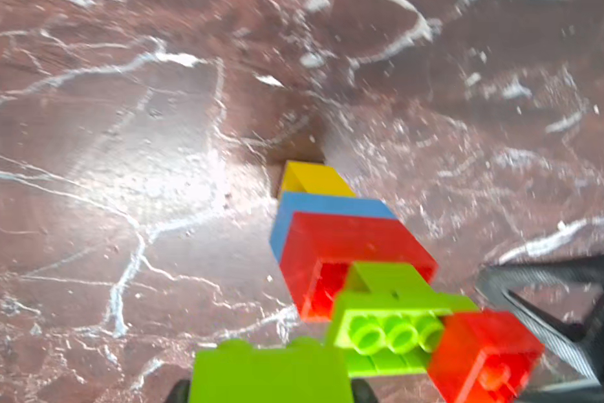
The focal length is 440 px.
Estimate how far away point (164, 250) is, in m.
0.280
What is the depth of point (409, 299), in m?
0.176
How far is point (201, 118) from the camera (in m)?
0.253
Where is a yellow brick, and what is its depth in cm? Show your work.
Location: (307, 177)
Edge pixels: (283, 176), (343, 180)
Span in pixels = √((343 − 283)² + (180 − 176)²) = 60 px
Actual span ≈ 3.7 cm
Depth = focal length × actual span ÷ span in pixels = 440 × 3.7 ÷ 60 = 27.1 cm
